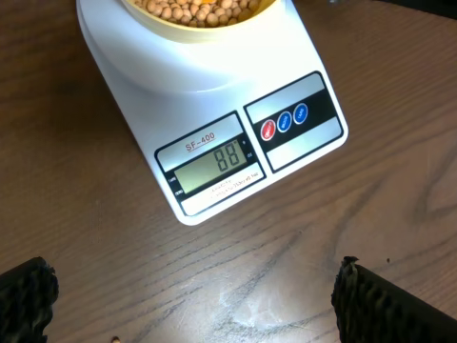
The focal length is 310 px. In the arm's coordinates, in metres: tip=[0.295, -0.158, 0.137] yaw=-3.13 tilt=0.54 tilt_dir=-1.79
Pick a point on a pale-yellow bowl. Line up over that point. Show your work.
Pale-yellow bowl: pixel (183, 33)
Spot straight below the gripper: (172, 229)
Offset right in the image ≈ 0.000 m
Offset up in the image ≈ 0.115 m
Image right, in the arm's axes = (cos(yaw), sin(yaw)) = (cos(-3.13), sin(-3.13)) = (-1.000, -0.012)
Image up, in the arm's axes = (-sin(yaw), cos(yaw)) = (0.012, -1.000)
Move = offset right * image right + offset up * image up = 0.000 * (-1.000, -0.012) + 0.115 * (0.012, -1.000) = (0.001, -0.115) m
Goal = tip + move = (0.295, -0.158) + (0.001, -0.115) = (0.296, -0.273) m
Length of the move = sqrt(0.001^2 + (-0.115)^2) = 0.115 m
Lined up before the move (within 0.02 m)? 0.115 >= 0.02, so no
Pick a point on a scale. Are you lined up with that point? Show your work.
Scale: pixel (228, 103)
Spot straight below the gripper: (172, 229)
Offset right in the image ≈ 0.037 m
Offset up in the image ≈ 0.093 m
Image right, in the arm's axes = (cos(yaw), sin(yaw)) = (cos(-3.13), sin(-3.13)) = (-1.000, -0.012)
Image up, in the arm's axes = (-sin(yaw), cos(yaw)) = (0.012, -1.000)
Move = offset right * image right + offset up * image up = 0.037 * (-1.000, -0.012) + 0.093 * (0.012, -1.000) = (-0.036, -0.093) m
Goal = tip + move = (0.295, -0.158) + (-0.036, -0.093) = (0.259, -0.251) m
Length of the move = sqrt((-0.036)^2 + (-0.093)^2) = 0.100 m
Lined up (within 0.02 m)? 0.100 >= 0.02, so no
